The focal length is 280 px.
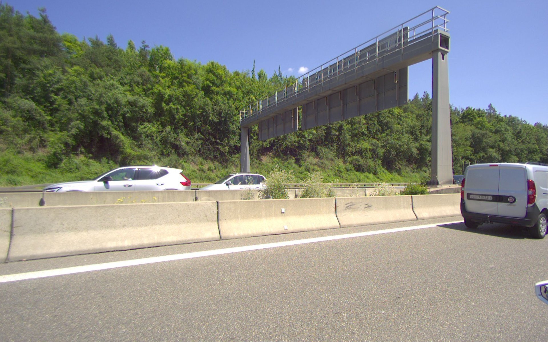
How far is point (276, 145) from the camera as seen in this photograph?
45628 millimetres

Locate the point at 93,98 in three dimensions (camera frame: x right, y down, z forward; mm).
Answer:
(-18697, -7375, 28725)

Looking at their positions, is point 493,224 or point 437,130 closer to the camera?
point 493,224

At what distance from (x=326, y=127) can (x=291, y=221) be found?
1631 inches

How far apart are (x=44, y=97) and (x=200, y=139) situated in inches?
639

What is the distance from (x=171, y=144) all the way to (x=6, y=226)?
32.8 meters

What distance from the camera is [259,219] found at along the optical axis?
22.5ft

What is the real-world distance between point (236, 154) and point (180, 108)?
29.5ft

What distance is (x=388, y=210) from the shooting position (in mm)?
9277

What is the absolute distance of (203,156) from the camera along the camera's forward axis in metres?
35.9

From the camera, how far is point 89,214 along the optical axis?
5.15m

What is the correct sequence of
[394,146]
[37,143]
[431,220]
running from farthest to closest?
1. [394,146]
2. [37,143]
3. [431,220]

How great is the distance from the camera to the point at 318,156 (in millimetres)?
46739

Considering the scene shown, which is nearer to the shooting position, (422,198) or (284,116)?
(422,198)

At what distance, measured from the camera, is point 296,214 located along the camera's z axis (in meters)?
7.47

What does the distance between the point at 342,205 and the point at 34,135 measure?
108 ft

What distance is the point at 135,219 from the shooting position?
5.56 meters

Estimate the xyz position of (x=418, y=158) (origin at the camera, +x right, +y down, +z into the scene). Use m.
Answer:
(27.49, -2.79, 54.25)

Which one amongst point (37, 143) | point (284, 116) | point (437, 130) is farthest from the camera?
point (37, 143)

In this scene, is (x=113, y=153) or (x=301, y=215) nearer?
(x=301, y=215)

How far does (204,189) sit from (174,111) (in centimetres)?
2750

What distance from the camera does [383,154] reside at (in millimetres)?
49279

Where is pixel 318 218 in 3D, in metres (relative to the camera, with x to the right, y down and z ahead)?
(1.15, 1.20, 7.70)
